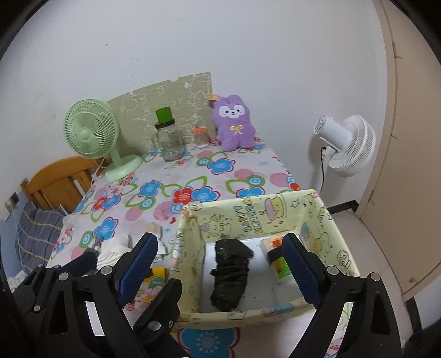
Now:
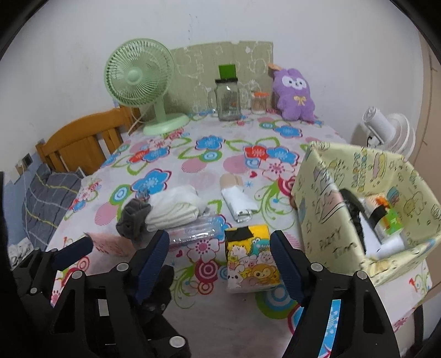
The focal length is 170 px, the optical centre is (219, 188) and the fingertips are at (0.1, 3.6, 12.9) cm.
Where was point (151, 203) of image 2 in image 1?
[100, 250]
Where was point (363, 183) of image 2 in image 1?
[259, 226]
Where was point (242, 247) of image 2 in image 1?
[146, 282]
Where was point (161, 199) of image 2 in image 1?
[104, 248]
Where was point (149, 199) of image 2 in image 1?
[101, 245]
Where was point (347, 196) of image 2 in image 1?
[228, 245]
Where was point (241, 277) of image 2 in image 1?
[142, 302]
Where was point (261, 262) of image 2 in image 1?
[154, 293]
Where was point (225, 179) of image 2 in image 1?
[148, 228]
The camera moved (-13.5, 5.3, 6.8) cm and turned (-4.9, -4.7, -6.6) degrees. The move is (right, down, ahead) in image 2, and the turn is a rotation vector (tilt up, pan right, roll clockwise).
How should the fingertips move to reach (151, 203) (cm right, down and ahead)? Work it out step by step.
Match in image 1: (100, 250)
Lens distortion: too large to triangulate
Estimated depth ≈ 23.4 cm
Right of the camera ≈ -9.8 cm
Down from the camera ≈ 2.2 cm
From the fingertips = (right, down, depth) - fingertips = (-9.8, 2.2, 23.4) - (0.1, 3.6, 12.9) = (-9.9, -1.4, 10.5) cm
Would the fingertips close on that exact spot? no
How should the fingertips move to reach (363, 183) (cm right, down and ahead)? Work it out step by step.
Match in image 1: (259, 226)
Lens distortion: too large to triangulate
Estimated depth ≈ 18.2 cm
Right of the camera ≈ 21.2 cm
Down from the camera ≈ -0.8 cm
From the fingertips = (right, down, depth) - fingertips = (21.2, -0.8, 18.2) - (0.1, 3.6, 12.9) = (21.1, -4.4, 5.3) cm
Would the fingertips close on that exact spot? no
